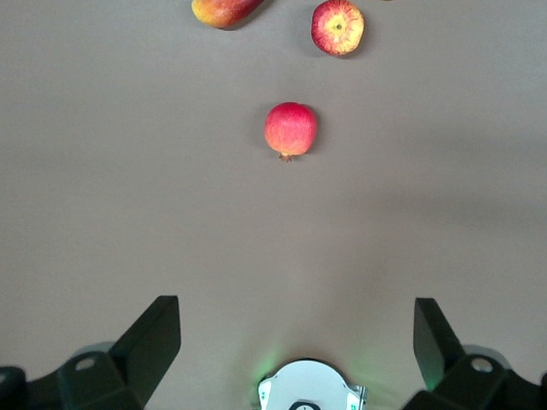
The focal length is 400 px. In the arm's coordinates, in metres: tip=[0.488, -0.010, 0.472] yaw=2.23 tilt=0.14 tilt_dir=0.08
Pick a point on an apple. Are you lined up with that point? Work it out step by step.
Apple: pixel (337, 21)
Spot straight below the gripper: (338, 144)
Offset right in the picture ≈ 0.004 m
Offset up in the picture ≈ 0.175 m
Picture right, in the arm's axes = (cos(yaw), sin(yaw)) = (cos(2.23), sin(2.23)) = (-0.612, 0.790)
Picture up, in the arm's axes = (-sin(yaw), cos(yaw)) = (-0.790, -0.612)
Move = offset right * picture right + offset up * picture up = 0.004 * (-0.612, 0.790) + 0.175 * (-0.790, -0.612) = (-0.141, -0.104) m
New position = tip + move = (0.488, -0.010) + (-0.141, -0.104) = (0.347, -0.114) m
Distance to move = sqrt((-0.141)^2 + (-0.104)^2) = 0.175 m
Lined up (within 0.02 m)? 0.175 >= 0.02, so no
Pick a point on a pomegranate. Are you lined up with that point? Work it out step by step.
Pomegranate: pixel (292, 124)
Spot straight below the gripper: (338, 144)
Offset right in the picture ≈ -0.062 m
Offset up in the picture ≈ 0.041 m
Picture right, in the arm's axes = (cos(yaw), sin(yaw)) = (cos(2.23), sin(2.23)) = (-0.612, 0.790)
Picture up, in the arm's axes = (-sin(yaw), cos(yaw)) = (-0.790, -0.612)
Move = offset right * picture right + offset up * picture up = -0.062 * (-0.612, 0.790) + 0.041 * (-0.790, -0.612) = (0.006, -0.074) m
New position = tip + move = (0.488, -0.010) + (0.006, -0.074) = (0.494, -0.084) m
Distance to move = sqrt(0.006^2 + (-0.074)^2) = 0.074 m
Lined up (within 0.02 m)? 0.074 >= 0.02, so no
